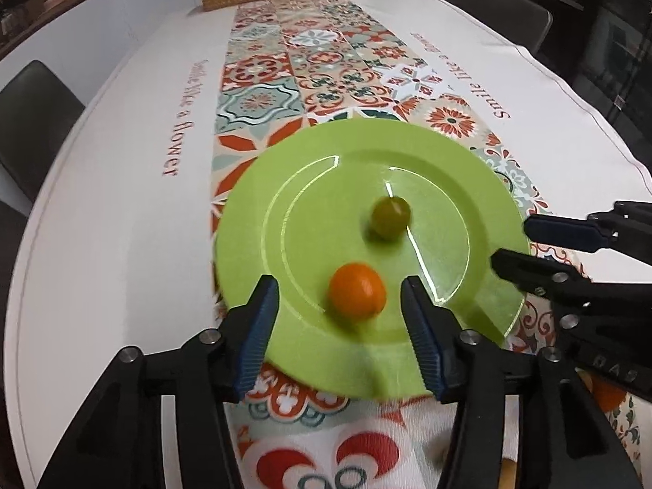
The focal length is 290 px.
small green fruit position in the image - 391,217
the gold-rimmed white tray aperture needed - not visible
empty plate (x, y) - can't see any empty plate
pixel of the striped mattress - not in this picture
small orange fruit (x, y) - 357,290
